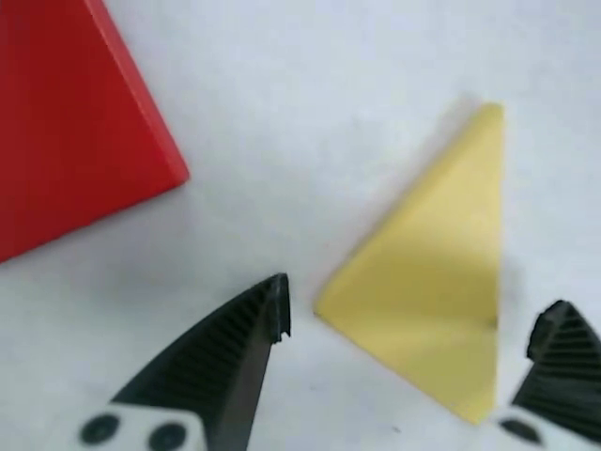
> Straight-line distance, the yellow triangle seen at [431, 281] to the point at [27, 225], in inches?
4.4 inches.
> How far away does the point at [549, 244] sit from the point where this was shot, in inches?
4.7 inches.
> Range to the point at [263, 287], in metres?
0.117 metres.
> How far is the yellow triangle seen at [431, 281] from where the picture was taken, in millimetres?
125 millimetres.
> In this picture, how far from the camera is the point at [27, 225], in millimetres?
111 millimetres.
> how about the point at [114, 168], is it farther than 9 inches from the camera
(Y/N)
N.
